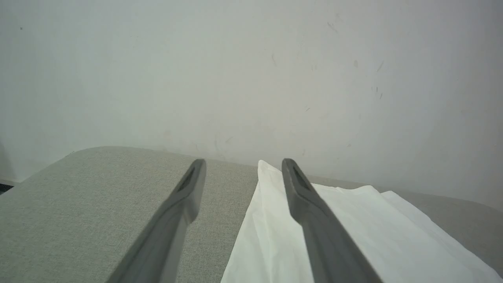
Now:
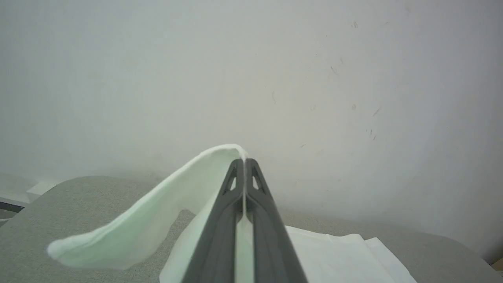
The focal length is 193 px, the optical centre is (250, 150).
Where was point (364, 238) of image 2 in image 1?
[378, 191]
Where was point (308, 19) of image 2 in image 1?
out of view
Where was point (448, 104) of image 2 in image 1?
[455, 54]
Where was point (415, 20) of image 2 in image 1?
out of view
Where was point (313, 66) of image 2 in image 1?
[310, 25]
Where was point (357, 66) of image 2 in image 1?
[354, 21]
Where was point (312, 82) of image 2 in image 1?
[311, 42]
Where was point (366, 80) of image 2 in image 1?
[366, 35]
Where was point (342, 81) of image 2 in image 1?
[341, 38]
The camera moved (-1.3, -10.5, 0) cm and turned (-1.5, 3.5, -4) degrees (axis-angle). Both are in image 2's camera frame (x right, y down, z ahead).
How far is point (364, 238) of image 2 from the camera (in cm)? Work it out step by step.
Match in image 1: (378, 191)
Lens distortion: small
Corrected for the turn = (378, 191) rotated by (1.5, -3.5, 4) degrees = (358, 192)
Shift in y = 192 - 238 = -46 px
Pixels from centre = 192 - 150 = 42 px
Depth = (focal length × move down - pixels from centre × move ahead) / shift = (193 × (-10.5) - 42 × 0) / (-46) = (-2026.5 - 0) / (-46) = -2026.5 / (-46) = 44.1 cm
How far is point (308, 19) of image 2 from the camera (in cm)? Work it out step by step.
Match in image 1: out of view, so can't triangulate
Depth by eye ≈ 42.5 cm
